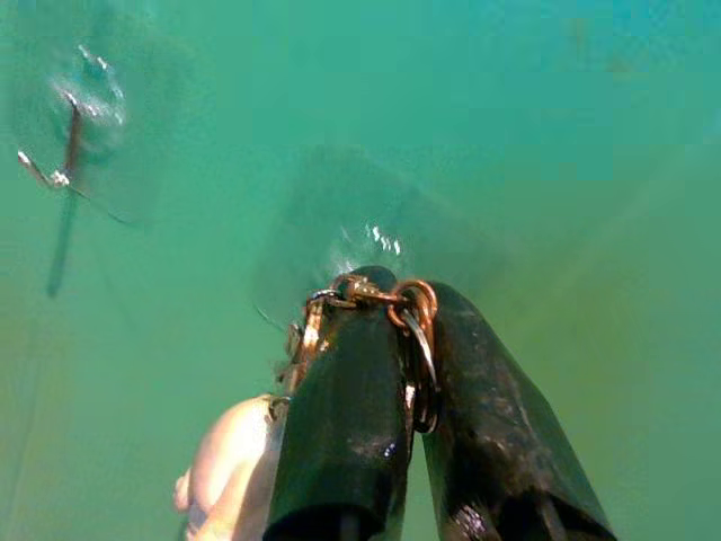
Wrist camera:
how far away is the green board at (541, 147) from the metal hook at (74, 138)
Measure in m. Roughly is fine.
Approx. 0.16 meters.
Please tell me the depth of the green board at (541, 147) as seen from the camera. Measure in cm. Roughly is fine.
Approx. 11 centimeters.
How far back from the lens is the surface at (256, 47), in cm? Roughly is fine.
Approx. 13 centimeters.
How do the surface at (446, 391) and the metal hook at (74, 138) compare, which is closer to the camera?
The surface at (446, 391).
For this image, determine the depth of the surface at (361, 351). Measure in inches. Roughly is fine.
Approx. 3 inches.
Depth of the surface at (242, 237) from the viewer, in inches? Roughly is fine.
Approx. 6 inches.
